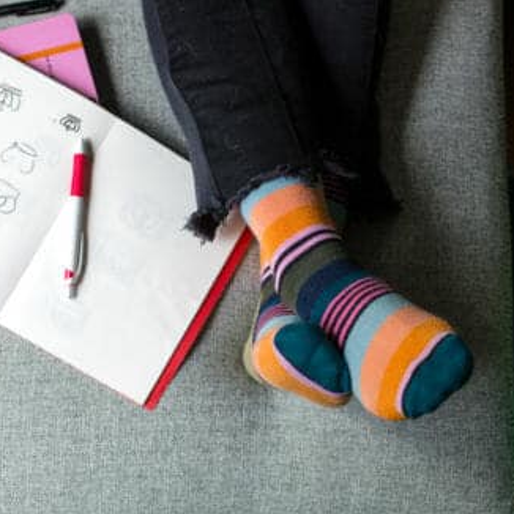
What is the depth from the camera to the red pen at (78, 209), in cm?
87.2
